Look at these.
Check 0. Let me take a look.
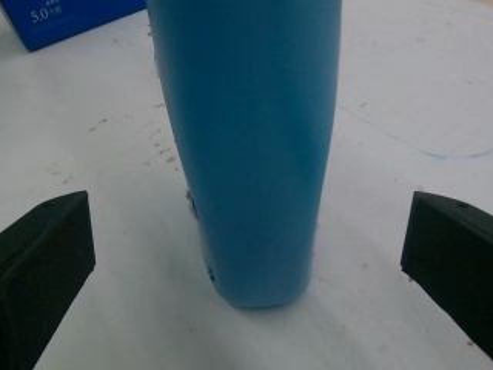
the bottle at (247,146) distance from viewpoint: 8cm
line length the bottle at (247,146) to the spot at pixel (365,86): 20cm
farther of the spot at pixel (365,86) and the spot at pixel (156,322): the spot at pixel (365,86)
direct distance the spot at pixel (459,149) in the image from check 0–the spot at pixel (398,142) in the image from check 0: 3cm
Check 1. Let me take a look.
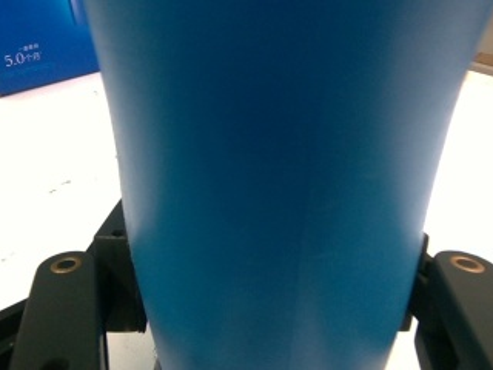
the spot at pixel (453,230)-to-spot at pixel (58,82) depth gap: 16cm
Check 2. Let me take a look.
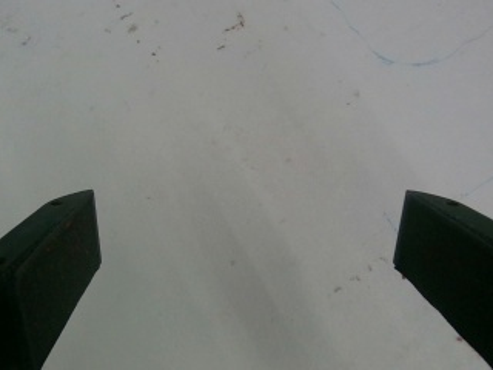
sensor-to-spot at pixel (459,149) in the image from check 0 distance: 20cm
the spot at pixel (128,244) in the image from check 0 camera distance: 17cm
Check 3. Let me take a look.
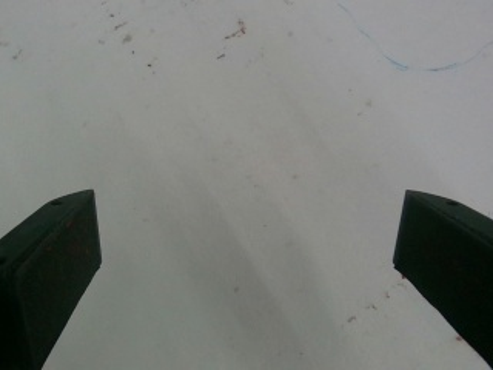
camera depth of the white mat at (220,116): 19cm
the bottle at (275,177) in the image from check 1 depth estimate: 4cm
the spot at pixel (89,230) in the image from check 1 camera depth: 17cm
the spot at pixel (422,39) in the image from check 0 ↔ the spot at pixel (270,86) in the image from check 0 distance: 28cm
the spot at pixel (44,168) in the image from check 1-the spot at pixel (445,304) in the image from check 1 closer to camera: the spot at pixel (445,304) in the image from check 1
